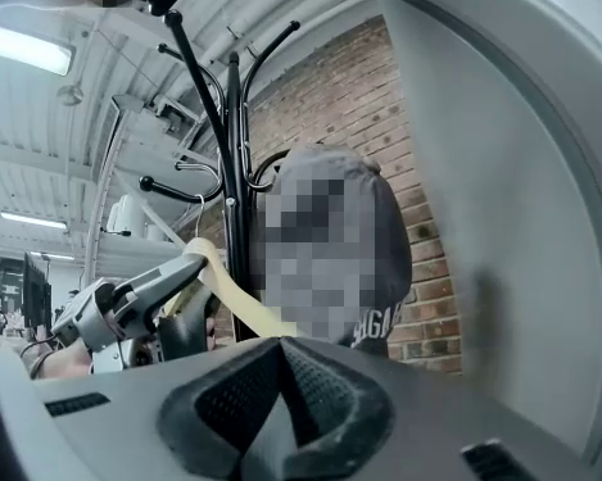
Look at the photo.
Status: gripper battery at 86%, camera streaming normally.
Q: Which sits closer to the camera, the point at (184, 263) or the point at (148, 104), in this frame?
A: The point at (184, 263).
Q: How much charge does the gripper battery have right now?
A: The gripper battery is at 86%.
Q: Which has the larger distance to the camera, the point at (189, 173) or the rack @ (231, 177)?
A: That would be the point at (189, 173).
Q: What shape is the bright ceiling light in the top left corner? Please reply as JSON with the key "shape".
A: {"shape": "rectangular"}
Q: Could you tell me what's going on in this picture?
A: A grey cap and a pale yellow hanger-like object are by a black coat stand in front of a brick wall, with a grey gripper device reaching in from the left.
